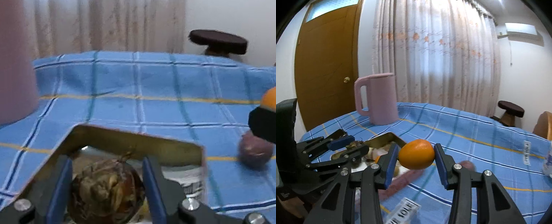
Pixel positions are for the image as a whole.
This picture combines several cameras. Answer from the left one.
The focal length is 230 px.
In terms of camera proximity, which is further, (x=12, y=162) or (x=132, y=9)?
(x=132, y=9)

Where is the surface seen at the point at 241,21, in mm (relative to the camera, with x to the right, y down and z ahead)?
(1218, -1000, 2225)

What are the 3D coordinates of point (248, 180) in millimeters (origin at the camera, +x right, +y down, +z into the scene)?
(137, 83, 243)

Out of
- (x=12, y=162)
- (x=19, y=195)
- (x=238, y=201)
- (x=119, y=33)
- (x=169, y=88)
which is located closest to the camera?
(x=19, y=195)

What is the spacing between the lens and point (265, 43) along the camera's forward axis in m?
2.20

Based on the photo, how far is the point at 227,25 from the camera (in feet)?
7.61

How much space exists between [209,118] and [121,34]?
51.08 inches

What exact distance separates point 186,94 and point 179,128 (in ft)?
0.35

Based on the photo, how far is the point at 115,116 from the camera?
35.4 cm

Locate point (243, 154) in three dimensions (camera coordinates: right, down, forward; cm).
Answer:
(13.5, 5.3, 26.1)

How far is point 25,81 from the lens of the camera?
334 mm

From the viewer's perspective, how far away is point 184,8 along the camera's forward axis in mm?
2344

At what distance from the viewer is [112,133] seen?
0.25 metres

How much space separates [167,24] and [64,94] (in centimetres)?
194.6

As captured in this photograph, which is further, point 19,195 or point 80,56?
point 80,56

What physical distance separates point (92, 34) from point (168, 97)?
109.3 cm

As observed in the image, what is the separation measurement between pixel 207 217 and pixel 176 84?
0.36 m

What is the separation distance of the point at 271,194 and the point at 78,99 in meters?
0.34

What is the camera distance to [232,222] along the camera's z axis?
0.07 meters

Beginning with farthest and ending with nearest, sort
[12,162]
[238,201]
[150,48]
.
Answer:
[150,48] > [12,162] > [238,201]

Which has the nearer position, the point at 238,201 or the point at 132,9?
the point at 238,201

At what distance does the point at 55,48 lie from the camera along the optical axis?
1166 millimetres

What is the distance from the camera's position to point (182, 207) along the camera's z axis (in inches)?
3.13
